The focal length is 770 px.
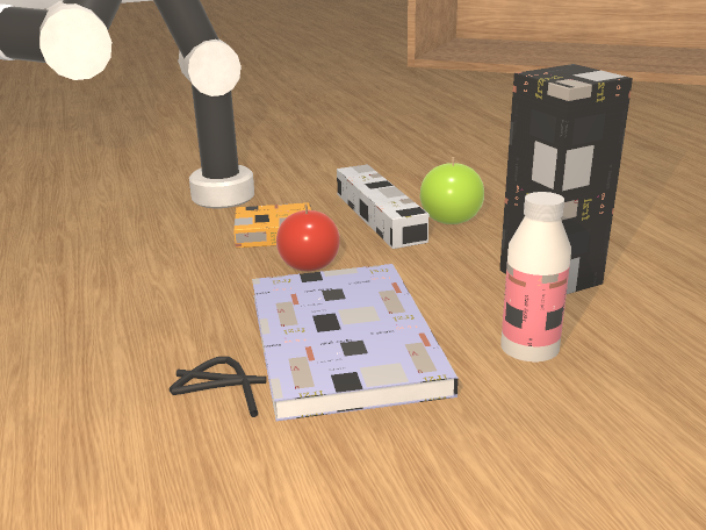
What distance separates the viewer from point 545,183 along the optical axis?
715 mm

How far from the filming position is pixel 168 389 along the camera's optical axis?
619 millimetres

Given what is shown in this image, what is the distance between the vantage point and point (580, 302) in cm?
74.4

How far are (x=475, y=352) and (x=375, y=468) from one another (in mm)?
175

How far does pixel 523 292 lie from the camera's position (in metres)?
0.63

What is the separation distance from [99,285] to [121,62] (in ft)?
4.17

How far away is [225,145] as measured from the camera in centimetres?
97.6

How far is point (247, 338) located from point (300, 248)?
0.421 feet

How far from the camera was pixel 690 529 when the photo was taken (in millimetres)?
478

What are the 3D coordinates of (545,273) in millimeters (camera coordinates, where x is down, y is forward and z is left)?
(7, 616, -153)

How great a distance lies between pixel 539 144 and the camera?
71.1 centimetres

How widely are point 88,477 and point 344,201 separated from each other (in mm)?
555

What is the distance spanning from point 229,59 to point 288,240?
0.892ft

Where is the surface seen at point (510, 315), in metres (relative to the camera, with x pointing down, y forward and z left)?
(0.043, 0.647, -0.132)

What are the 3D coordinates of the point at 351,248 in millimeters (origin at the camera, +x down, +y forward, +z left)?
(-19, 871, 2)

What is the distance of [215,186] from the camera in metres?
0.98

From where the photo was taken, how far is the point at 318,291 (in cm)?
73.6
